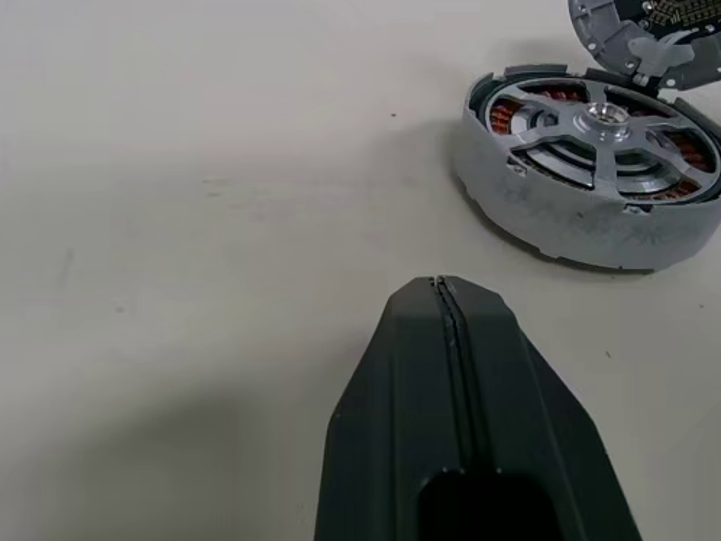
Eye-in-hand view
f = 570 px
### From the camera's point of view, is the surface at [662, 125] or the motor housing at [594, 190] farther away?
The surface at [662, 125] lies farther out.

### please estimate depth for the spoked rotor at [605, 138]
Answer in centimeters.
18.2 centimeters or so.

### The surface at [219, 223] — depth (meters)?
The surface at [219, 223] sits about 0.174 meters away.

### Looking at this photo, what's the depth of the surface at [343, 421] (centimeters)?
Its depth is about 7.0 centimeters.

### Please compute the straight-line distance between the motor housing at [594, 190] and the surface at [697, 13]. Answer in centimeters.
Straight line: 8.5 centimeters.

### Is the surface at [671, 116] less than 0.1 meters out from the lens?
No

